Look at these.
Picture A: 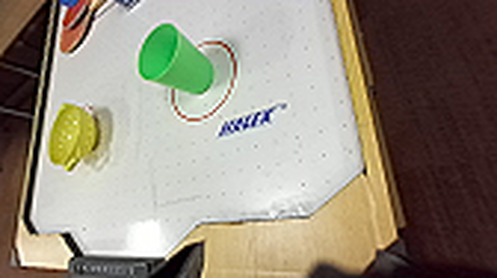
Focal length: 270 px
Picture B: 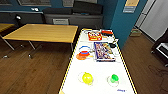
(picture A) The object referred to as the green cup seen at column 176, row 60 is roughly 99 mm long.
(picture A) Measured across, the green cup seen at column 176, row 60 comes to 61 mm.
